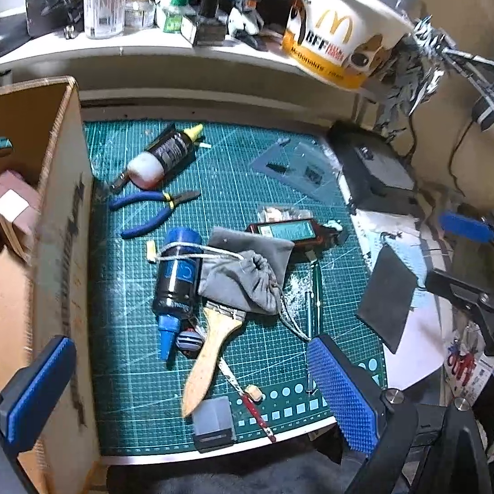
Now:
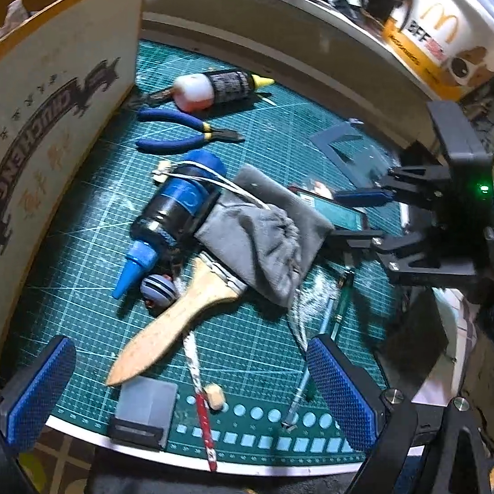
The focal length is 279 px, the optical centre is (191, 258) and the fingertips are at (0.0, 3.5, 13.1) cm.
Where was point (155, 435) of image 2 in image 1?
[227, 434]
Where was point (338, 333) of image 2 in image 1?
[322, 313]
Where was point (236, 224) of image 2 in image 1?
[224, 276]
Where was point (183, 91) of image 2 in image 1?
[138, 174]
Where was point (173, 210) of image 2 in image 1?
[177, 286]
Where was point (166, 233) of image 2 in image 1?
[181, 304]
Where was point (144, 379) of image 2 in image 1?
[204, 402]
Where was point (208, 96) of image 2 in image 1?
[160, 170]
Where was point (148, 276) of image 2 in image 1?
[178, 335]
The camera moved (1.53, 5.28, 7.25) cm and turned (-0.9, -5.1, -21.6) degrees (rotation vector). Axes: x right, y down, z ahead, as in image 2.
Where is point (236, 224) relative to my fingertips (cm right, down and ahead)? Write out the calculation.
In image 1: (224, 276)
Lens distortion: small
Without the rotation = (224, 276) rotated by (0.9, 5.1, 21.6) degrees = (241, 288)
Disparity in y = 288 - 224 = 64 px
Pixels from centre = 288 - 258 = 30 px
Depth = (focal length · move down - pixels from centre · move ahead) / disparity = (279 · 5.28 - 30 · 7.25) / 64 = (1473.12 - 217.5) / 64 = 1255.62 / 64 = 19.6 cm
Right of the camera = (x - centre x) · depth / focal length = (236 - 191) · 19.6 / 279 = 3.2 cm
Down from the camera = (y - centre y) · depth / focal length = (224 - 258) · 19.6 / 279 = -2.4 cm
Offset = (right, down, depth) - fingertips = (3.2, -2.4, 19.6) - (0.0, 3.5, 13.1) = (3.2, -5.9, 6.5) cm
Between the fingers? no
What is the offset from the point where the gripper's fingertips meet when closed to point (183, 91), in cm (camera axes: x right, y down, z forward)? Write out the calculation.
In image 1: (138, 174)
Lens distortion: too large to triangulate
Depth by eye ≈ 24.1 cm
Right of the camera ≈ -0.9 cm
Down from the camera ≈ -16.5 cm
Offset = (right, down, depth) - fingertips = (-0.9, -16.5, 24.1) - (0.0, 3.5, 13.1) = (-0.9, -20.0, 11.0) cm
Between the fingers? no
